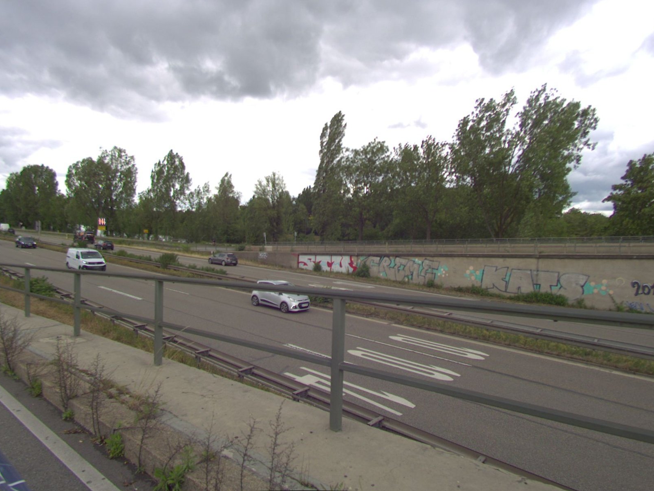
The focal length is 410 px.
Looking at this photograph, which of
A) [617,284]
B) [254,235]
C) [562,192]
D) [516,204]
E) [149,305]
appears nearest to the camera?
[149,305]

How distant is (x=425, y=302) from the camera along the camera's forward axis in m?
28.7

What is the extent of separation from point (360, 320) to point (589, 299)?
17.7 m

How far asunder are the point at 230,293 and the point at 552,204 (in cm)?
3477

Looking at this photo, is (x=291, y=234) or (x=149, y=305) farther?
(x=291, y=234)

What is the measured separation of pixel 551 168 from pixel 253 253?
3892 cm

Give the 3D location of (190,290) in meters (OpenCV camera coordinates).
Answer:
(-9.59, 3.06, 28.09)

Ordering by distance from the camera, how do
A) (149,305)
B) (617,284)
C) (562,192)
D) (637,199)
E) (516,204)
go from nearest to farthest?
(149,305)
(617,284)
(637,199)
(562,192)
(516,204)

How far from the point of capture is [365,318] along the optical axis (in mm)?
21829

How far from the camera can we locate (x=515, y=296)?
31455 millimetres

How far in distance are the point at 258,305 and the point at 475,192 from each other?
37.6m

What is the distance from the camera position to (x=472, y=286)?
33560 millimetres

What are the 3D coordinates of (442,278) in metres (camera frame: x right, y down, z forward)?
(9.74, 2.75, 35.15)

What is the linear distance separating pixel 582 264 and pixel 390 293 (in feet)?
43.5

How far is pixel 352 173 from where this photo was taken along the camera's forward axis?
158 ft

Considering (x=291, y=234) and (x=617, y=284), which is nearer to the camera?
(x=617, y=284)

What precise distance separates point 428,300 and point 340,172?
2479 centimetres

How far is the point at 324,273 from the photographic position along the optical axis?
42.8 meters

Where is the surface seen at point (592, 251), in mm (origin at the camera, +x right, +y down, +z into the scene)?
(21407, 491, 34086)

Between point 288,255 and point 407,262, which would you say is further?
point 288,255

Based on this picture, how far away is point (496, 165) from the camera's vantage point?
42.2 metres

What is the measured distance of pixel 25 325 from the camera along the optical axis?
6.76 meters

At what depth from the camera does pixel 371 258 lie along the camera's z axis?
1559 inches
